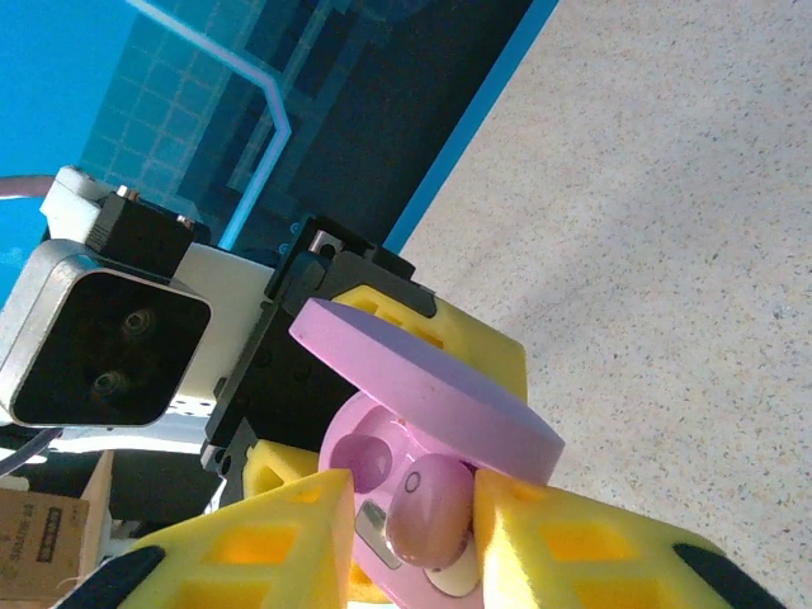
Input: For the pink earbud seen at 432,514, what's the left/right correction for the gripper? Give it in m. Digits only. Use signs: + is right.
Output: 0.003
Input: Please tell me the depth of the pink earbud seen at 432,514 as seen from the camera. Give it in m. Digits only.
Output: 0.090
